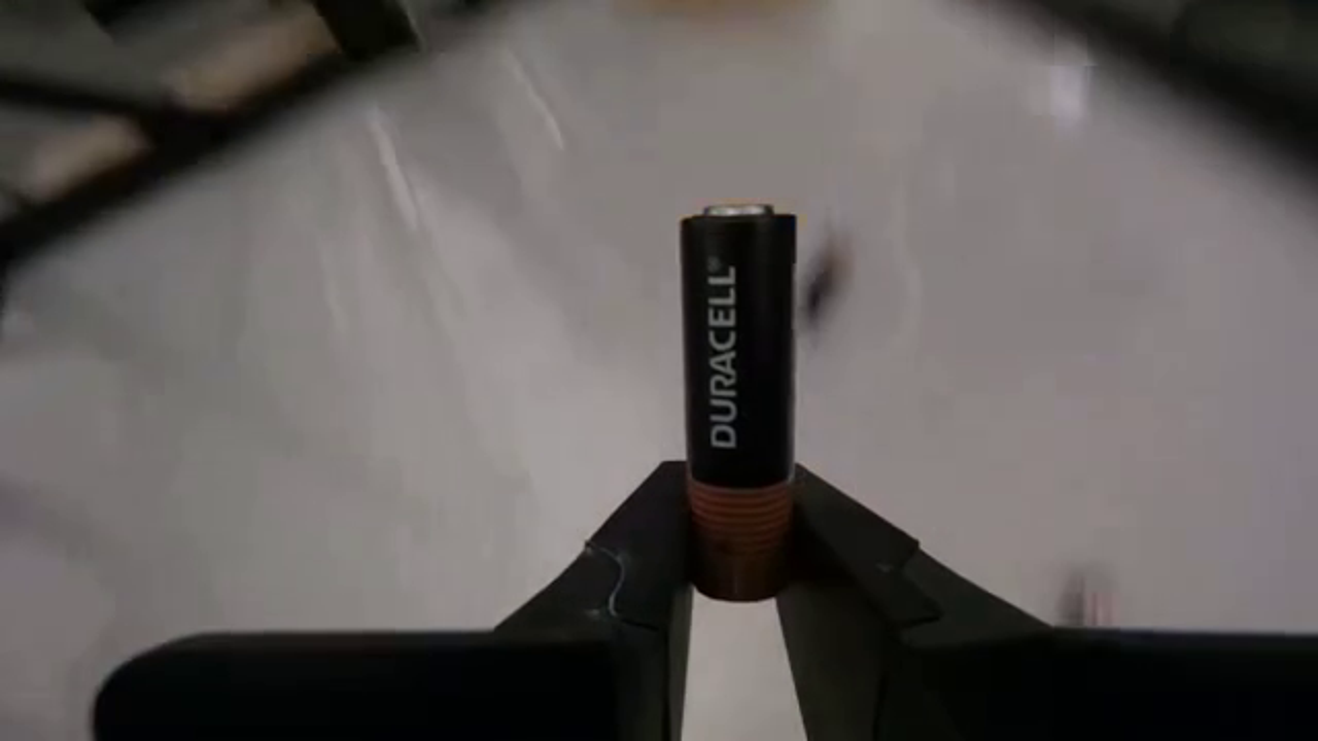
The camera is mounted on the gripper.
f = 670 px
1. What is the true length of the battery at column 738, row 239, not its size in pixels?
4.7 cm or so.
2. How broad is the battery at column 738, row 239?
I'd say 1.3 cm.
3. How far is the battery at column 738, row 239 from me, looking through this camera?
I'd say 7.4 cm.
